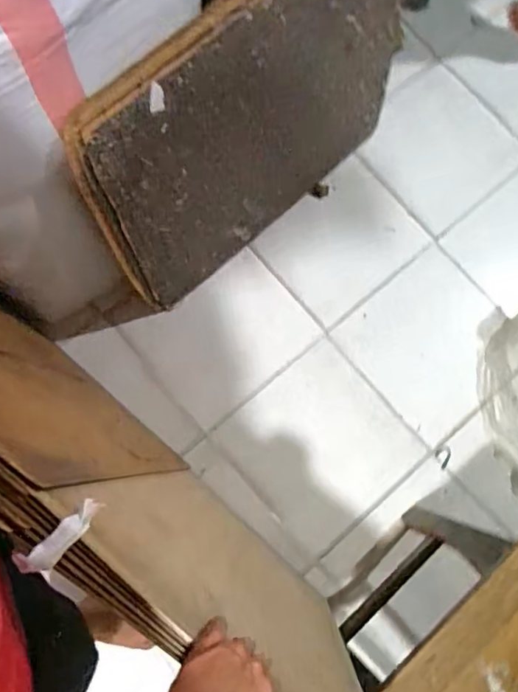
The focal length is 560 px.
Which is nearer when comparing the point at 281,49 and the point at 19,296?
the point at 281,49

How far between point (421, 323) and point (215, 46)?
0.822 metres

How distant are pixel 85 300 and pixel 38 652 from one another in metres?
0.742

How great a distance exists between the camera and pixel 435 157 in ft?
5.317

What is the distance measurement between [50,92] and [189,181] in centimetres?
35.5

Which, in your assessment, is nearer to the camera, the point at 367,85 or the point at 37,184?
the point at 37,184

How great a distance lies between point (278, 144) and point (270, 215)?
220mm

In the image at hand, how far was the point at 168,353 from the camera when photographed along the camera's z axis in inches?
56.13

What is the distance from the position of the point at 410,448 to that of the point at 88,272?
2.819 feet

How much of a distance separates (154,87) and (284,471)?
0.855 metres

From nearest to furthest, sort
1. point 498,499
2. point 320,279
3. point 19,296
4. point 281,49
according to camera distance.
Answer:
point 281,49, point 19,296, point 498,499, point 320,279

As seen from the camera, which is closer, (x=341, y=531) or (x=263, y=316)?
(x=341, y=531)

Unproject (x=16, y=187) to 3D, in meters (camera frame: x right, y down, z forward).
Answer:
(-0.390, -0.251, 0.939)

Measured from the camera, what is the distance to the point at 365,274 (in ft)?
4.908

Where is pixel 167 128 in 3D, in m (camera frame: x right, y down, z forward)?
(-0.155, -0.366, 1.000)

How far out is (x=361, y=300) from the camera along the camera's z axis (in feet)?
4.838

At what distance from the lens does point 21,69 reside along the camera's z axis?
2.487 feet

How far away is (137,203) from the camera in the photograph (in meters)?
1.074

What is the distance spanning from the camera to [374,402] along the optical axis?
4.599ft

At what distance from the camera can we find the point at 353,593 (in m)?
1.253

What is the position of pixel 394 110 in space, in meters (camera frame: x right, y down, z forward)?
(0.387, -0.659, 1.649)

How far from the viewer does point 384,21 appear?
123.6 cm

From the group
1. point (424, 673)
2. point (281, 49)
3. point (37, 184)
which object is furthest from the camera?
point (281, 49)
